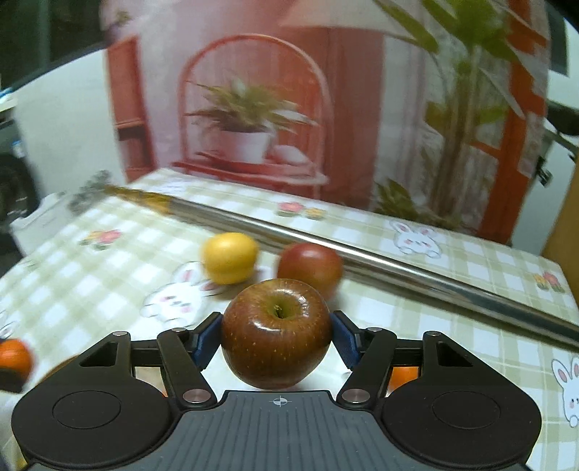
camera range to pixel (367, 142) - 53.5 centimetres
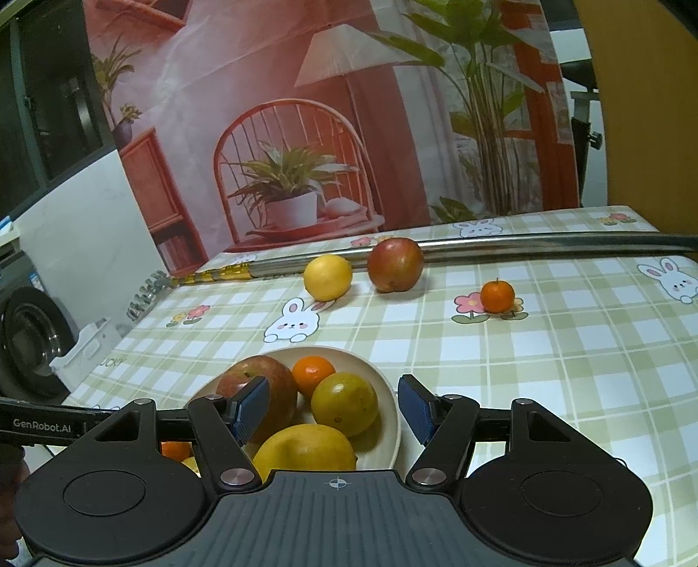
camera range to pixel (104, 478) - 4.5 centimetres
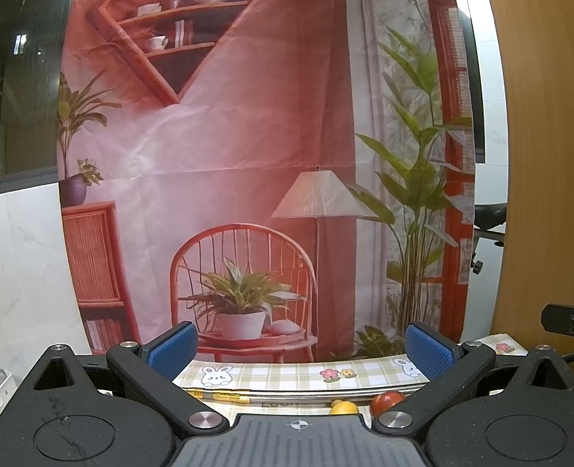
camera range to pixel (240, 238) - 84.1 centimetres
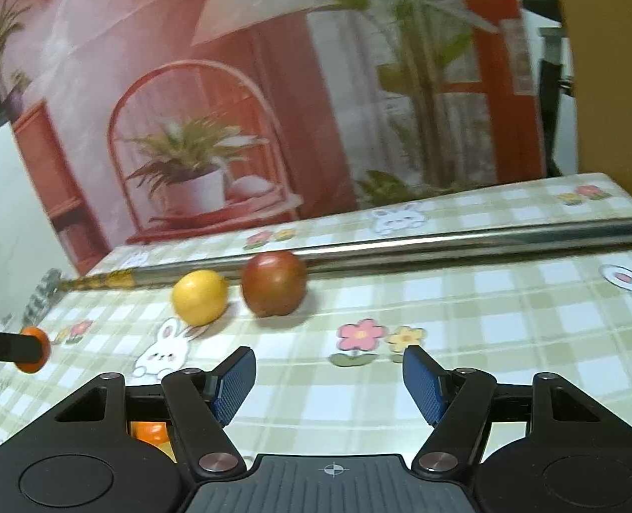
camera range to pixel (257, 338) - 34.2 centimetres
